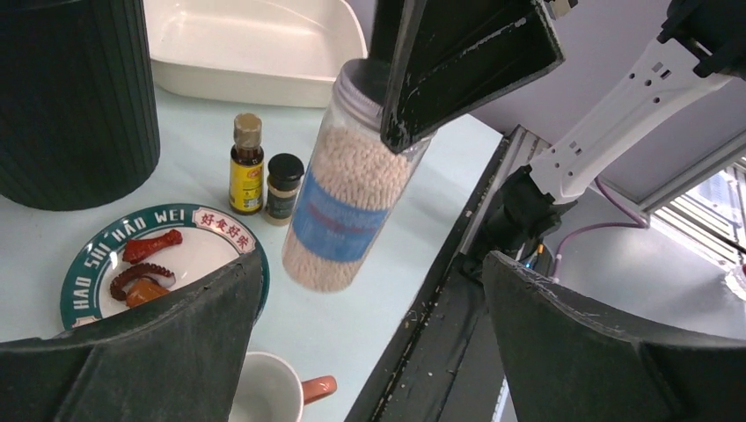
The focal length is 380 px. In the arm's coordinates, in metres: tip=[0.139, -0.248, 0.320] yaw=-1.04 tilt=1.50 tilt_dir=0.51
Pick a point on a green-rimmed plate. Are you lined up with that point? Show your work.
Green-rimmed plate: pixel (218, 237)
Where the gripper would land, going straight down: (302, 384)
Gap right in the image: about -0.114 m
Gap up in the image: about 0.175 m
Image right, in the arm's axes = (cos(yaw), sin(yaw)) = (cos(-1.04), sin(-1.04)) = (0.506, -0.862)
Image up, in the arm's axes = (-sin(yaw), cos(yaw)) = (0.862, 0.506)
Move = gap right * image right + gap up * image up = -0.114 * (0.506, -0.862) + 0.175 * (0.862, 0.506) = (0.093, 0.187) m
Target = tip + move = (0.139, -0.248) + (0.093, 0.187) = (0.232, -0.061) m
Distance to move = sqrt(0.093^2 + 0.187^2) = 0.209 m
Lined up (within 0.02 m)? 0.209 >= 0.02, so no
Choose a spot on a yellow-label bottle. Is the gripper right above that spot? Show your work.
Yellow-label bottle: pixel (247, 153)
Where the gripper would land, going straight down: (302, 384)
Gap right in the image: about -0.089 m
Gap up in the image: about 0.220 m
Image right, in the arm's axes = (cos(yaw), sin(yaw)) = (cos(-1.04), sin(-1.04)) = (0.506, -0.862)
Image up, in the arm's axes = (-sin(yaw), cos(yaw)) = (0.862, 0.506)
Move = gap right * image right + gap up * image up = -0.089 * (0.506, -0.862) + 0.220 * (0.862, 0.506) = (0.145, 0.188) m
Target = tip + move = (0.139, -0.248) + (0.145, 0.188) = (0.284, -0.060) m
Distance to move = sqrt(0.145^2 + 0.188^2) = 0.237 m
Lined up (within 0.02 m)? 0.237 >= 0.02, so no
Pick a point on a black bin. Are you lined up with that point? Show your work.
Black bin: pixel (78, 120)
Where the gripper would land, going straight down: (302, 384)
Gap right in the image: about -0.236 m
Gap up in the image: about 0.199 m
Image right, in the arm's axes = (cos(yaw), sin(yaw)) = (cos(-1.04), sin(-1.04)) = (0.506, -0.862)
Image up, in the arm's axes = (-sin(yaw), cos(yaw)) = (0.862, 0.506)
Move = gap right * image right + gap up * image up = -0.236 * (0.506, -0.862) + 0.199 * (0.862, 0.506) = (0.052, 0.304) m
Target = tip + move = (0.139, -0.248) + (0.052, 0.304) = (0.191, 0.056) m
Distance to move = sqrt(0.052^2 + 0.304^2) = 0.308 m
Lined up (within 0.02 m)? 0.308 >= 0.02, so no
